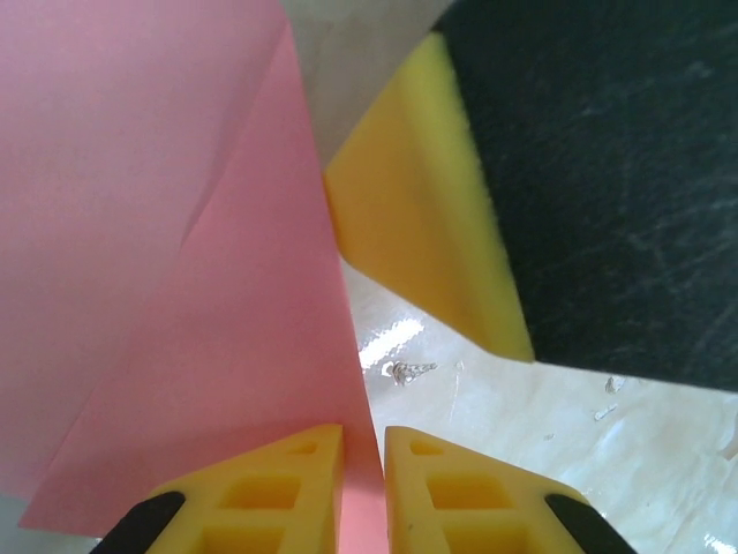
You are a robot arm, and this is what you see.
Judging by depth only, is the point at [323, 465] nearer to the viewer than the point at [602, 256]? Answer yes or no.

no

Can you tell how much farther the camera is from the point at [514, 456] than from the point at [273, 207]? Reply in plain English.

The offset in depth of the point at [514, 456] relative to the point at [273, 207] is 0.042m.

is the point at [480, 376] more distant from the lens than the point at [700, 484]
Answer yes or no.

no

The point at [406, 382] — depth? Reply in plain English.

In camera coordinates, the point at [406, 382] has a depth of 0.114m.

